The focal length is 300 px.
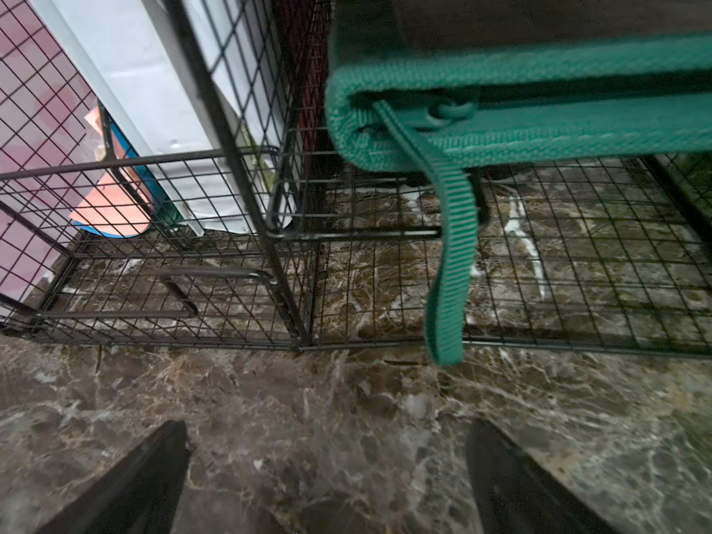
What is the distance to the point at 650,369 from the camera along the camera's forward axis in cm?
15.2

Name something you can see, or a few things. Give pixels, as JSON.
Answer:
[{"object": "wire rack", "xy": [231, 138]}]

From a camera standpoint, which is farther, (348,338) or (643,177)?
(643,177)

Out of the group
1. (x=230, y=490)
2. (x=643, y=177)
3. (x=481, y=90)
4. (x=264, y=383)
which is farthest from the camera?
(x=643, y=177)

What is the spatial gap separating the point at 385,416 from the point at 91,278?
213mm

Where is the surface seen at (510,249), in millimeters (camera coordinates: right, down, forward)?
(90, -10, 189)

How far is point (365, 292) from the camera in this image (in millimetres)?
177

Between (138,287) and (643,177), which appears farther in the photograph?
(643,177)

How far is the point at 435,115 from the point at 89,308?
0.227 meters

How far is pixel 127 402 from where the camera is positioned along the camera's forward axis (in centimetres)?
14.7

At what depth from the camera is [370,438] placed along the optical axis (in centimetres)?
13.8

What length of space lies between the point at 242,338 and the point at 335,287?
0.196ft

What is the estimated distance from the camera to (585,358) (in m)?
0.155

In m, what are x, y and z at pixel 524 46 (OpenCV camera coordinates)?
(0.041, -0.050, 0.078)

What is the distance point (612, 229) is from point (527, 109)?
0.469 feet

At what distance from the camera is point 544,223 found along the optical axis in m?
0.198

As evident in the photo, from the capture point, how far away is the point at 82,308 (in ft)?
0.578

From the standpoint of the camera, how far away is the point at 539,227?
0.197 metres
